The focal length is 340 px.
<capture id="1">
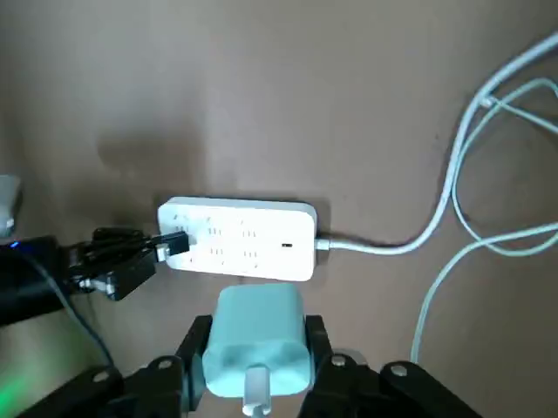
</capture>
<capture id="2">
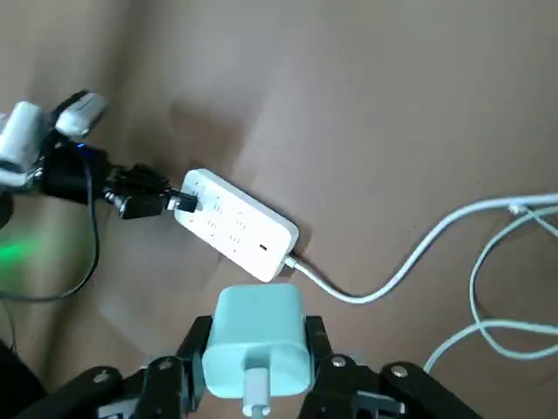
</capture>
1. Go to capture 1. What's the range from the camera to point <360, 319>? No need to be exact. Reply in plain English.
Close to 43 centimeters.
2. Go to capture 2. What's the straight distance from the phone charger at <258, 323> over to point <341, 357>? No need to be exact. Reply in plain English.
Roughly 4 centimeters in a straight line.
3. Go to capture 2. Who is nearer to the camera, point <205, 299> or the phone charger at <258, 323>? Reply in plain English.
The phone charger at <258, 323>.
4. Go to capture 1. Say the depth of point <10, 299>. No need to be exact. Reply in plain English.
That's 29 centimeters.
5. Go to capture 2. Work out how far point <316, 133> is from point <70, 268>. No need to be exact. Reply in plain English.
Close to 59 centimeters.
